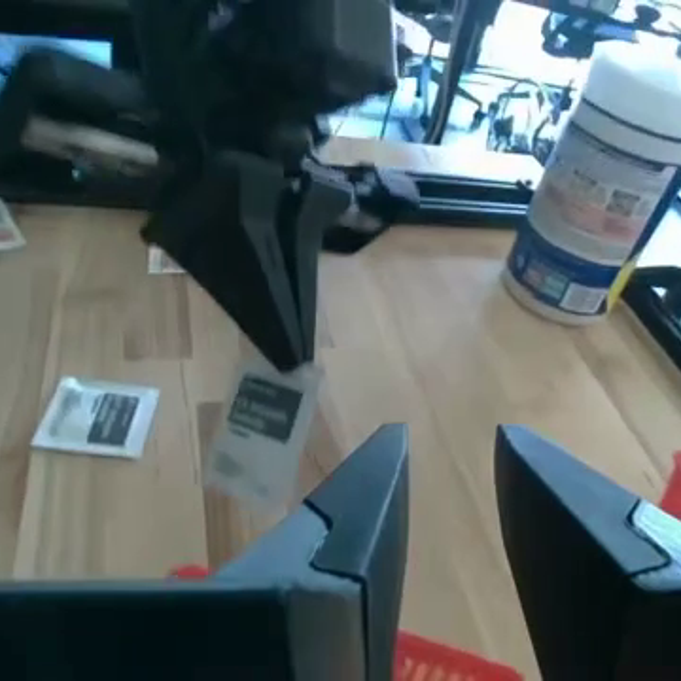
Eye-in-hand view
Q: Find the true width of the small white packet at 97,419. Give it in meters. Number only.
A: 0.057
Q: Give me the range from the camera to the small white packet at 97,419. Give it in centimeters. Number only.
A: 35.8
